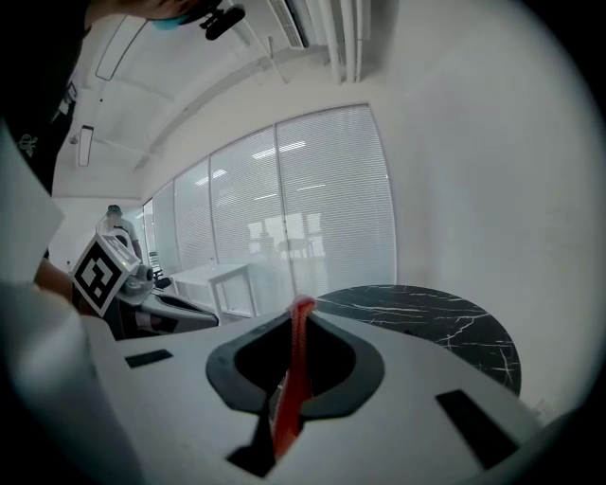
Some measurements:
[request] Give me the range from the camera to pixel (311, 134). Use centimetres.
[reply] About 132cm.
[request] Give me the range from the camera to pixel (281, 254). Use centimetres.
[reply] About 154cm.
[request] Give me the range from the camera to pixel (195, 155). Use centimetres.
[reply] About 183cm.
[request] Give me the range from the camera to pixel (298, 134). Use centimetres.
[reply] About 136cm.
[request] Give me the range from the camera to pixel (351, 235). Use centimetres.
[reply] About 132cm.
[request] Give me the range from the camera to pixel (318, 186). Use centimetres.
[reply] About 137cm.
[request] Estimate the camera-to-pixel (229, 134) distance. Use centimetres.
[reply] About 159cm.
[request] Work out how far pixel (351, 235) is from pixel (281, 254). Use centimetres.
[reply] About 76cm.
